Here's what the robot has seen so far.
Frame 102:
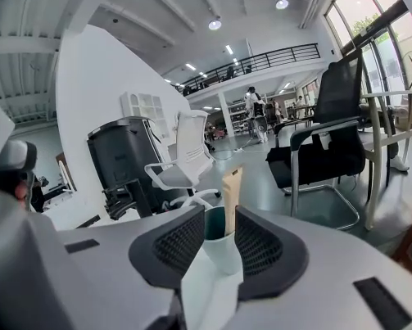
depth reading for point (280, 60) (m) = 3.44
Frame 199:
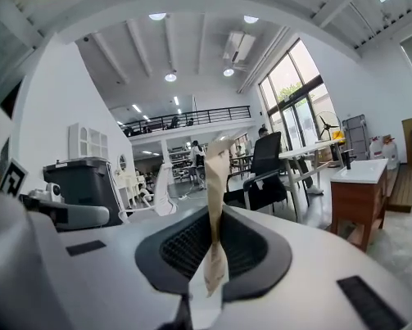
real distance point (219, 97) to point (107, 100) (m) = 6.09
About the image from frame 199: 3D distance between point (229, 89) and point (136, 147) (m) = 5.87
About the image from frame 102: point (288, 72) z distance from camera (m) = 3.52
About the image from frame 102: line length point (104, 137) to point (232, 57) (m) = 6.24
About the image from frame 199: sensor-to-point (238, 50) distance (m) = 3.32
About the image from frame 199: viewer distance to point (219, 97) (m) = 5.98
